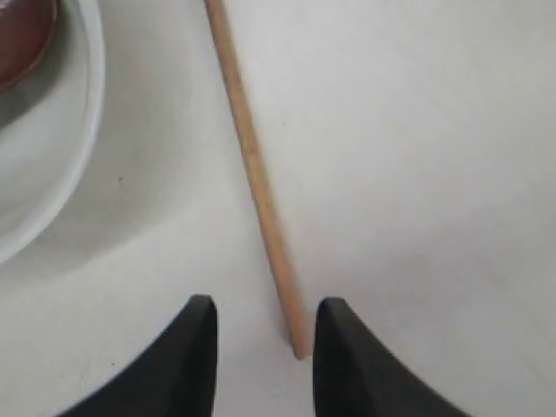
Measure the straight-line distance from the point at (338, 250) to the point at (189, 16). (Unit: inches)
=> ~3.9 inches
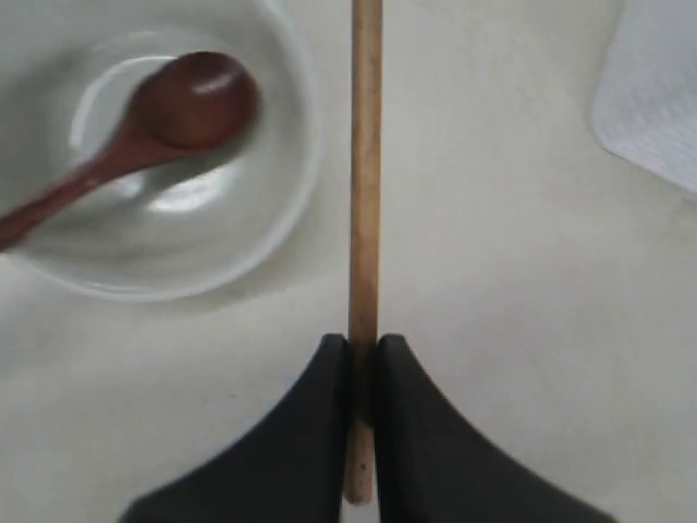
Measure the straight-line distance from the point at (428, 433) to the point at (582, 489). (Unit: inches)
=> ~8.5 inches
